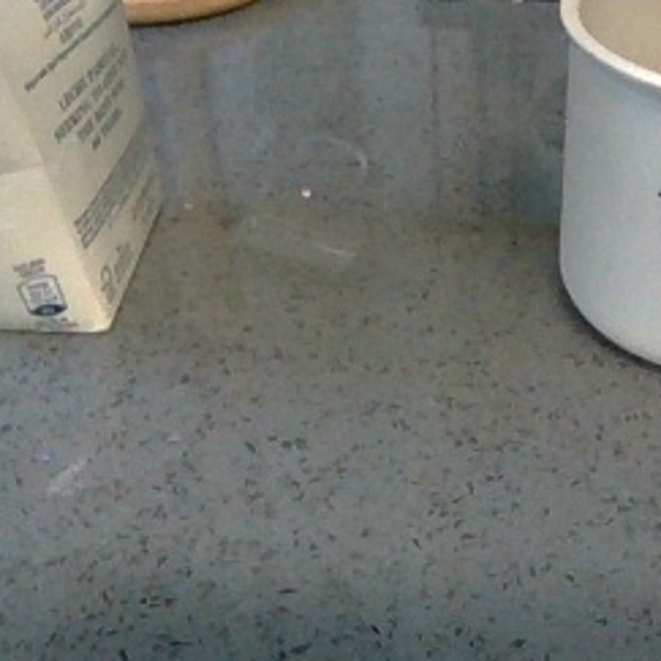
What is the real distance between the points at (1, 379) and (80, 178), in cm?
5.8
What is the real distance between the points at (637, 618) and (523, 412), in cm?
6.5
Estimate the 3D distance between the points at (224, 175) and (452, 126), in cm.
8.7
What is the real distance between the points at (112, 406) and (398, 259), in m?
0.098
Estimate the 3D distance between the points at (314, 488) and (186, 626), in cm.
4.4
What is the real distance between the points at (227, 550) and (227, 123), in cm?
21.3
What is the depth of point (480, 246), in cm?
33.6
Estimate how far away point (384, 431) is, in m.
0.267
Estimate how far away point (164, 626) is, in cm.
22.1
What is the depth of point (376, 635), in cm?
21.9
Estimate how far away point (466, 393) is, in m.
0.279
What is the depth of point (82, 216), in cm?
28.1
